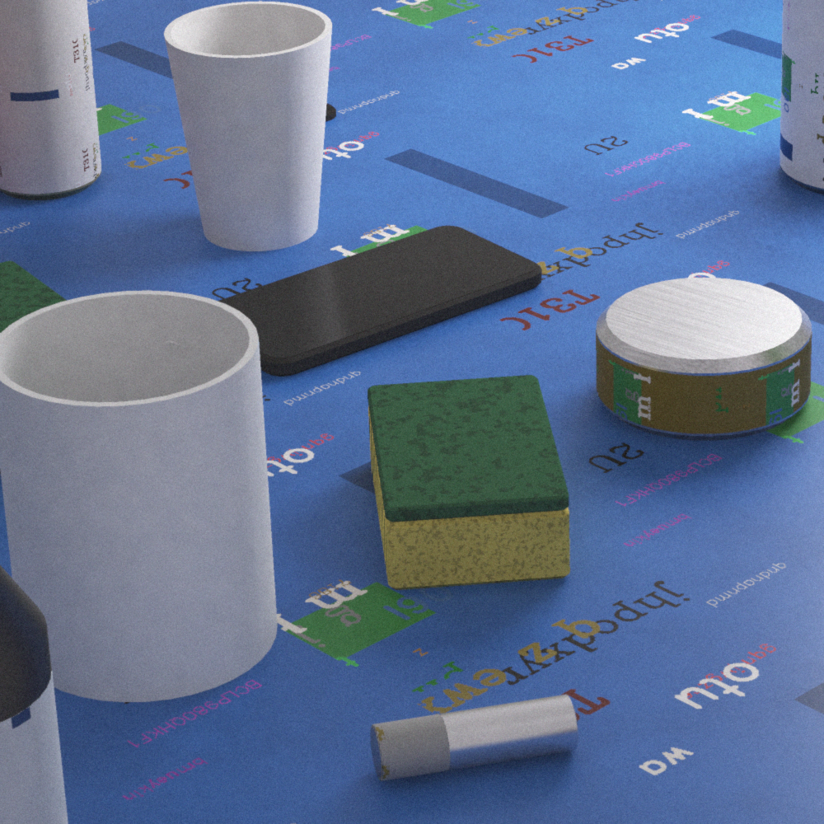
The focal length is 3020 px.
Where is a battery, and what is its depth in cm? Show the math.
Pixel: (474, 737)
Edges: (371, 753), (576, 721)
Span in pixels = √((576 - 371)² + (753 - 721)²) = 207 px
Physical span ≈ 6.6 cm
Depth = focal length · physical span / span in pixels = 3020 · 6.6 / 207 = 96.3 cm
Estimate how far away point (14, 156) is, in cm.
140.7
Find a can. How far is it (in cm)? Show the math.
Pixel: (704, 358)
Edges: (596, 359), (811, 359)
Span in pixels = 811 - 596 = 215 px
Physical span ≈ 8.4 cm
Depth = focal length · physical span / span in pixels = 3020 · 8.4 / 215 = 118.0 cm
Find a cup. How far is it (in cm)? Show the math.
Pixel: (253, 118)
Edges: (183, 126), (324, 126)
Span in pixels = 324 - 183 = 141 px
Physical span ≈ 6.2 cm
Depth = focal length · physical span / span in pixels = 3020 · 6.2 / 141 = 132.8 cm
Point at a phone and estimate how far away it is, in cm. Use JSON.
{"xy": [379, 297], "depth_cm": 128.7}
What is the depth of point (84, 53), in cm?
140.0
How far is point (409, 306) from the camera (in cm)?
127.8
